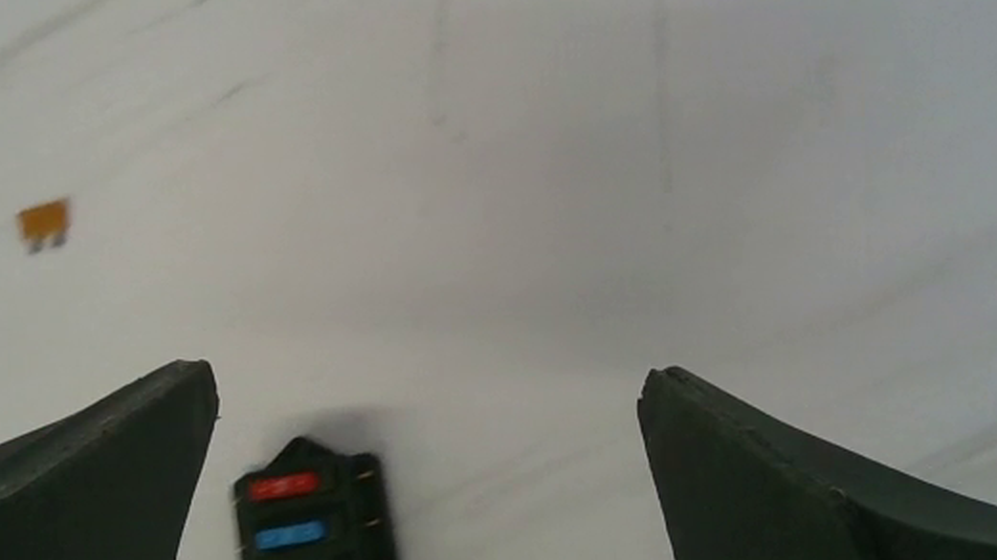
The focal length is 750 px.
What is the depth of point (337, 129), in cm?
30.5
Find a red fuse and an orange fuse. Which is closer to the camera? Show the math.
Red fuse: at (303, 484), depth ~ 23.5 cm
Orange fuse: at (43, 222), depth ~ 30.3 cm
Comparison: 23.5 < 30.3
Answer: red fuse
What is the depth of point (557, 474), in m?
0.256
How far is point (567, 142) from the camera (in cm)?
29.5
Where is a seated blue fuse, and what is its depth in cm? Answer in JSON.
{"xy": [310, 532], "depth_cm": 22.9}
